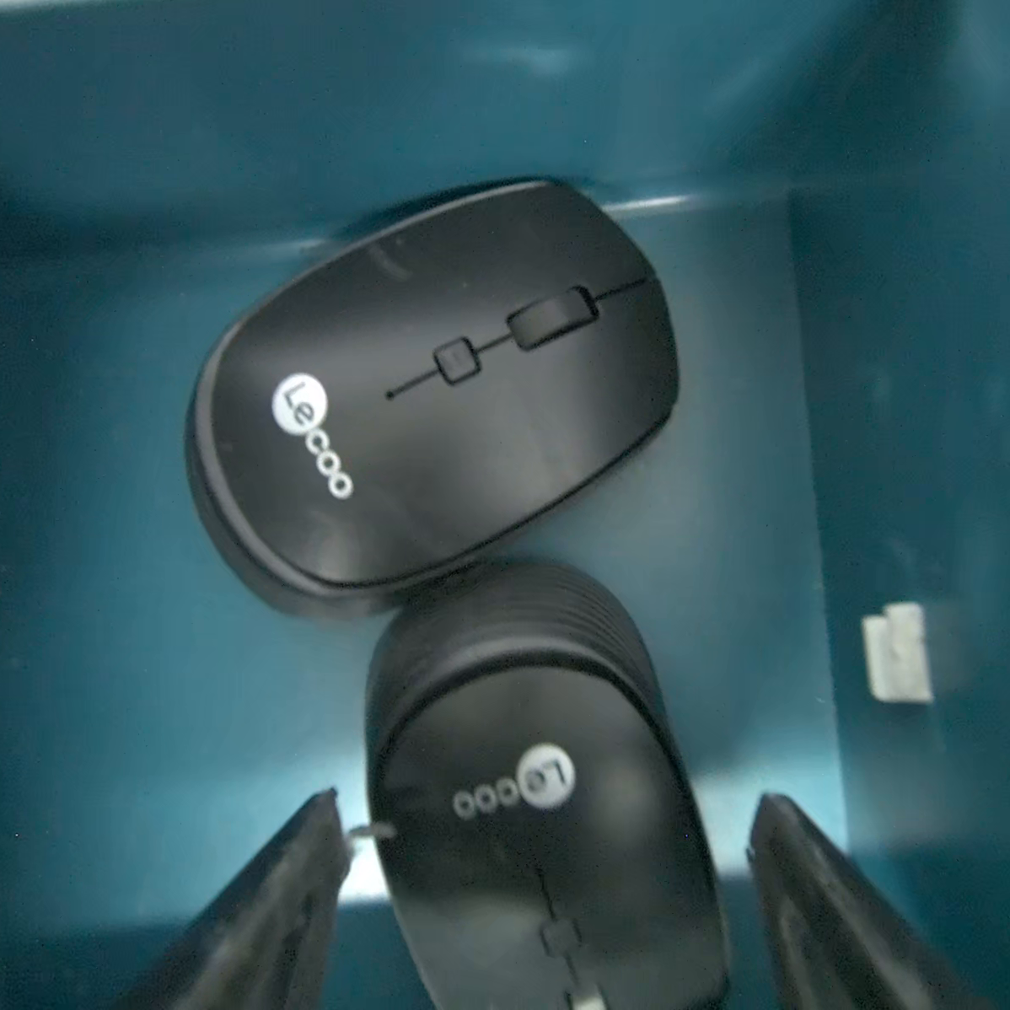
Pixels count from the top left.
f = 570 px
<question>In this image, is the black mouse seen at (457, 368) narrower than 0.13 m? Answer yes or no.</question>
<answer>yes</answer>
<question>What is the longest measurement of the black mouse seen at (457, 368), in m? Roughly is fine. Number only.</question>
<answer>0.10</answer>
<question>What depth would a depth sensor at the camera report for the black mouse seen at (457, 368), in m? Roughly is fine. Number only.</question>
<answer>0.10</answer>
